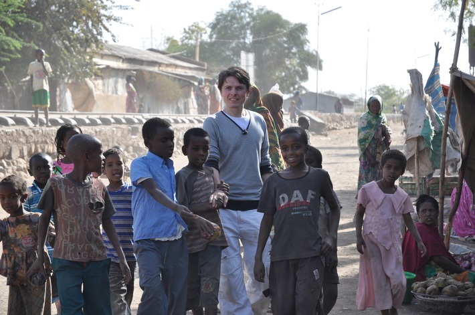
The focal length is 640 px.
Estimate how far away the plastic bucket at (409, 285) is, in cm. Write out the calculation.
Edge pixels: (410, 272), (408, 304)
True size: about 31.3 cm
Size in the image = sqrt((410 - 408)^2 + (304 - 272)^2) = 32 px
Distance = focal length * true size / size in the image = 640 * 31.3 / 32 = 626.0 cm
